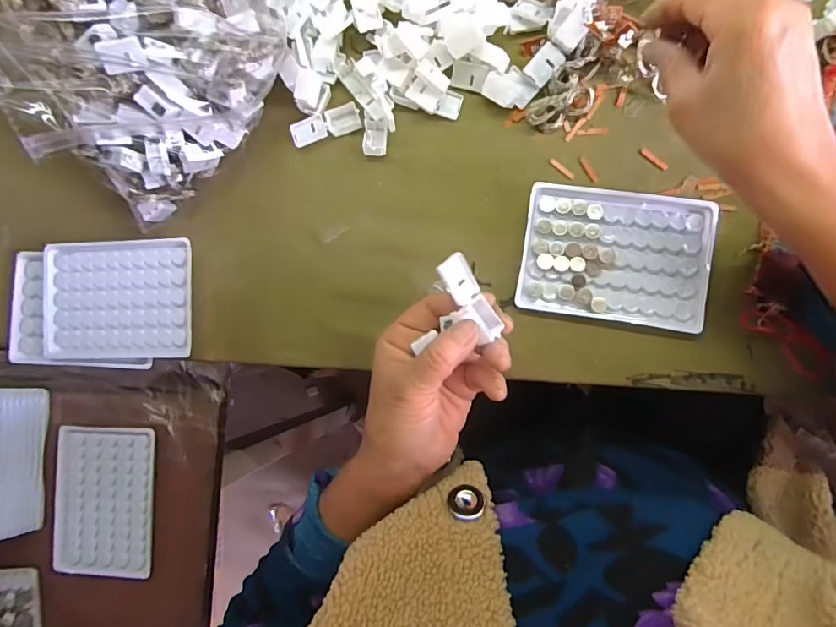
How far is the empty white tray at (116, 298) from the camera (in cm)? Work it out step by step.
Endpoints: (42, 298), (191, 298)
True size ≈ 12.1 cm
Size in the image = 191 − 42 = 149 px
Focal length ≈ 490 px
Distance from the camera = focal length × true size ÷ size in the image = 490 × 12.1 ÷ 149 = 39.8 cm
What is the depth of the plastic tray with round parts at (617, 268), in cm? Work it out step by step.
Endpoints: (523, 242), (711, 269)
True size ≈ 13.6 cm
Size in the image = √((711 − 523)² + (269 − 242)²) = 190 px
Distance from the camera = focal length × true size ÷ size in the image = 490 × 13.6 ÷ 190 = 35.1 cm
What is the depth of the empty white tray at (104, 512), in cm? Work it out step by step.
Endpoints: (106, 427), (101, 577)
True size ≈ 13.5 cm
Size in the image = √((106 − 101)² + (577 − 427)²) = 150 px
Distance from the camera = focal length × true size ÷ size in the image = 490 × 13.5 ÷ 150 = 44.1 cm
